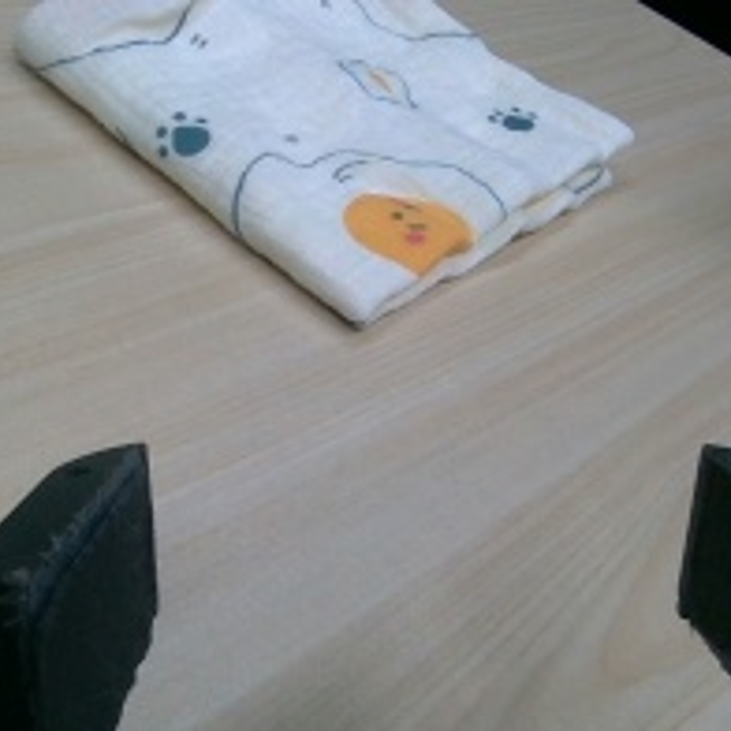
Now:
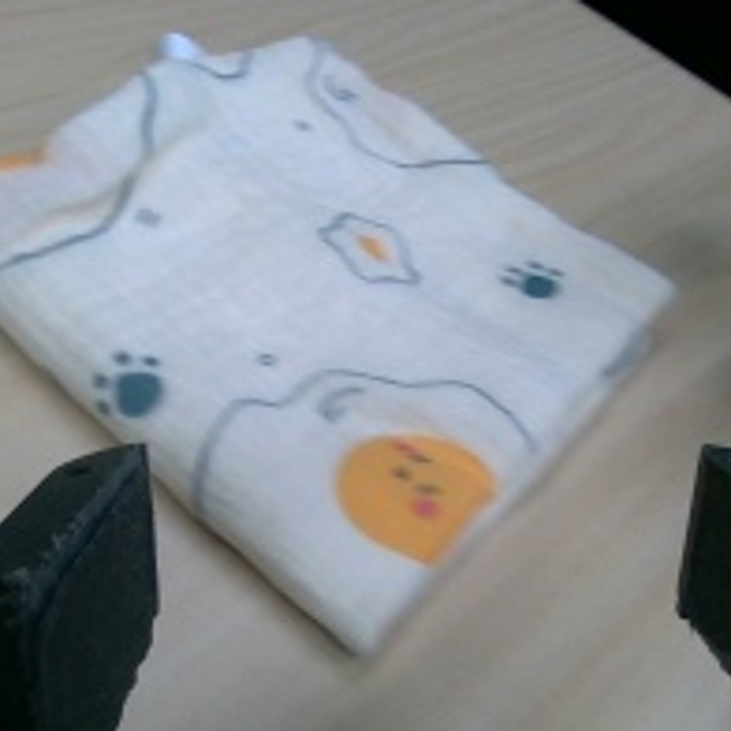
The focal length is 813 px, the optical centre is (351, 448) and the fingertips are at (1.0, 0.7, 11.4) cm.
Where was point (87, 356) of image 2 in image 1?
[152, 115]
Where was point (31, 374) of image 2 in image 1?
[104, 140]
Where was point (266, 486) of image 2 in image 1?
[291, 204]
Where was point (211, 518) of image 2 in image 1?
[244, 230]
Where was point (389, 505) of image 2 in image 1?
[386, 232]
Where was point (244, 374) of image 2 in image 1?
[274, 142]
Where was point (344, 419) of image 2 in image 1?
[352, 181]
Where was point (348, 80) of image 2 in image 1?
out of view
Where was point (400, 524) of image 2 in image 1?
[394, 244]
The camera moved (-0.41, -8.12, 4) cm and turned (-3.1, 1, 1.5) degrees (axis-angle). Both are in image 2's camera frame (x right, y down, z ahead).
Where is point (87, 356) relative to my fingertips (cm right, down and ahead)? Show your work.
Same point in image 1: (152, 115)
Lens distortion: small
Corrected for the turn = (152, 115) rotated by (3.1, -1, -1.5) degrees = (122, 66)
Disparity in y = 66 - 356 = -290 px
Pixels from centre = 66 - 448 = -382 px
Depth = (focal length · move down - pixels from centre · move ahead) / disparity = (813 · (-8.12) - (-382) · 4) / (-290) = (-6601.56 - (-1528)) / (-290) = -5073.56 / (-290) = 17.5 cm
Right of the camera = (x - centre x) · depth / focal length = (87 - 351) · 17.5 / 813 = -5.7 cm
Down from the camera = (y - centre y) · depth / focal length = (356 - 448) · 17.5 / 813 = -2.0 cm
From the fingertips = (right, down, depth) - fingertips = (-5.7, -2.0, 17.5) - (1.0, 0.7, 11.4) = (-6.7, -2.7, 6.1) cm
Between the fingers? no
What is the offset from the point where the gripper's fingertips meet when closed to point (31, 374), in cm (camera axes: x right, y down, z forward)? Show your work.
Same point in image 1: (104, 140)
Lens distortion: small
Corrected for the turn = (104, 140) rotated by (3.1, -1, -1.5) degrees = (74, 94)
Disparity in y = 94 - 374 = -280 px
Pixels from centre = 94 - 448 = -354 px
Depth = (focal length · move down - pixels from centre · move ahead) / disparity = (813 · (-8.12) - (-354) · 4) / (-280) = (-6601.56 - (-1416)) / (-280) = -5185.56 / (-280) = 18.5 cm
Right of the camera = (x - centre x) · depth / focal length = (31 - 351) · 18.5 / 813 = -7.3 cm
Down from the camera = (y - centre y) · depth / focal length = (374 - 448) · 18.5 / 813 = -1.7 cm
From the fingertips = (right, down, depth) - fingertips = (-7.3, -1.7, 18.5) - (1.0, 0.7, 11.4) = (-8.3, -2.4, 7.1) cm
Between the fingers? no
